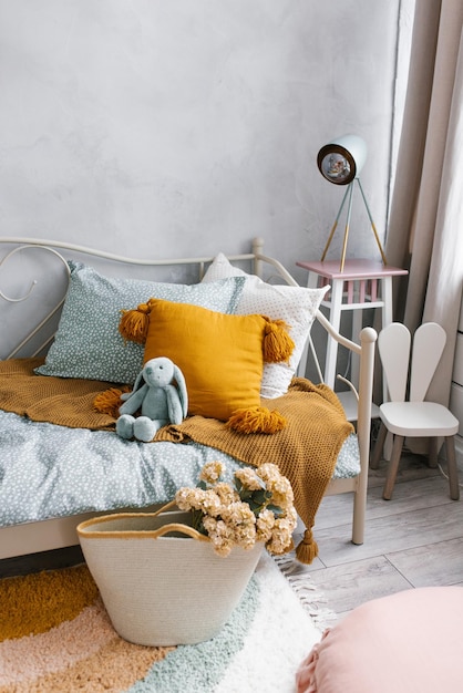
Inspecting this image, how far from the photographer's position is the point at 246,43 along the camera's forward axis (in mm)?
2330

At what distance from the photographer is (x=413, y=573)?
6.14 ft

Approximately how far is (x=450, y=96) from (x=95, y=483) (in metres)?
1.75

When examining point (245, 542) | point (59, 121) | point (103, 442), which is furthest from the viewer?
point (59, 121)

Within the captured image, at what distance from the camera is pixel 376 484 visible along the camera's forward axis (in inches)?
93.7

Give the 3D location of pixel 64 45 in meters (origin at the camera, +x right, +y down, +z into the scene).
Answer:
(-0.55, -1.00, 2.14)

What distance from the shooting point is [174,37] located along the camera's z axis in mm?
2244

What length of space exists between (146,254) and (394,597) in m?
1.52

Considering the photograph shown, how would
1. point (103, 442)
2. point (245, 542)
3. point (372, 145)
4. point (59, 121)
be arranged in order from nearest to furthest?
point (245, 542) < point (103, 442) < point (59, 121) < point (372, 145)

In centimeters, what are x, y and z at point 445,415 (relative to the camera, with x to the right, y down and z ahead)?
(76, 24, 228)

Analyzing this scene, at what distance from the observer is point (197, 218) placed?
2.43m

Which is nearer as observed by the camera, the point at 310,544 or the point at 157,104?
the point at 310,544

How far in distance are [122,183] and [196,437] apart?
1.06 m

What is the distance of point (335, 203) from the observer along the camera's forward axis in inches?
102

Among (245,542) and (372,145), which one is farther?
(372,145)

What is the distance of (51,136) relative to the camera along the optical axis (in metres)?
2.20

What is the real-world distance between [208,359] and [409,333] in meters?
0.85

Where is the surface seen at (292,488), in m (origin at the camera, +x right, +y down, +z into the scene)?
(0.16, 0.38, 1.71)

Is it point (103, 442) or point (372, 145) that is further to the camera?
point (372, 145)

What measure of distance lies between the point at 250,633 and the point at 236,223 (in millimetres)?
1481

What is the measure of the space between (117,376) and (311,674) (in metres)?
1.08

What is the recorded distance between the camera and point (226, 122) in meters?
2.38

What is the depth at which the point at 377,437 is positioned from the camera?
2.67m
